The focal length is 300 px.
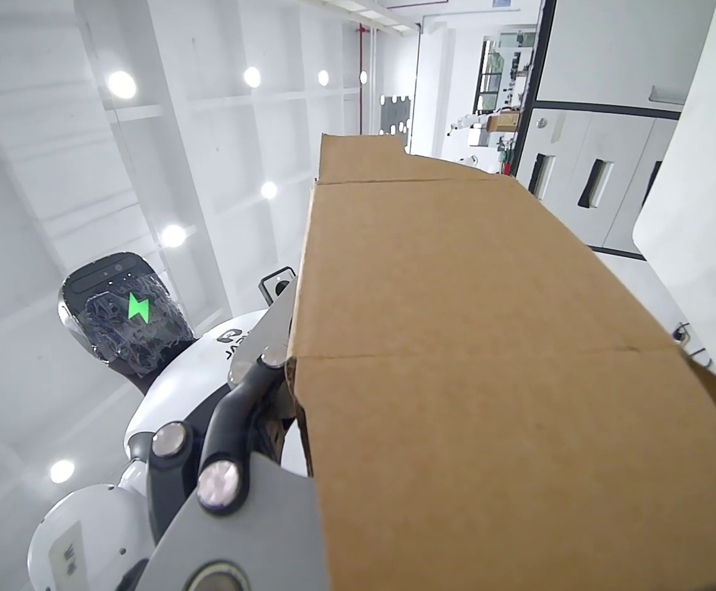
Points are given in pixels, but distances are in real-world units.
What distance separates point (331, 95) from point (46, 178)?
4833 mm

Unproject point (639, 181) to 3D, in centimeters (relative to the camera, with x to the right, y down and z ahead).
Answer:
(81.4, -32.7, 84.2)

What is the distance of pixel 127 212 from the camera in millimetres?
3326

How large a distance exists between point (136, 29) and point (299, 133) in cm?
258.9

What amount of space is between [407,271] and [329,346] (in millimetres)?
32

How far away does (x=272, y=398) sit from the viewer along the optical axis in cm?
8.0

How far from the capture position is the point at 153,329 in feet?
1.595

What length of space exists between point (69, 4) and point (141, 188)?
1966 mm

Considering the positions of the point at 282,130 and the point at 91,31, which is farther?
the point at 282,130

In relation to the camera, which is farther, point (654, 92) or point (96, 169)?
point (96, 169)

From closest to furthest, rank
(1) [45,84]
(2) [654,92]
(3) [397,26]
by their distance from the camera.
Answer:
(2) [654,92], (1) [45,84], (3) [397,26]

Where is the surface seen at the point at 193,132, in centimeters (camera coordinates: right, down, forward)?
(-216.5, -212.0, 367.7)

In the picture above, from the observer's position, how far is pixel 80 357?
10.713ft

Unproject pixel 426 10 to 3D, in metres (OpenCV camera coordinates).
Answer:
(1.367, -5.601, 5.504)

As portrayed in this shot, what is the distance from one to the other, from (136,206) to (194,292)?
1.358 m

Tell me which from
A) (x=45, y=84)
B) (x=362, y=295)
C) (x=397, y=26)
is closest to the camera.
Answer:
(x=362, y=295)

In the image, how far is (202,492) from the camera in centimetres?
5.6

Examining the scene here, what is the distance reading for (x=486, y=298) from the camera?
0.261 feet

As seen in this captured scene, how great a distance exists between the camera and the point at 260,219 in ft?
15.568

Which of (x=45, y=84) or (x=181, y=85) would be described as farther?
(x=181, y=85)

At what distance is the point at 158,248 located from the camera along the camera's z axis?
3.672 meters

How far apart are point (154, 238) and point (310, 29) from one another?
4686 mm

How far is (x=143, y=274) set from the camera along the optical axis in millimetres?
509
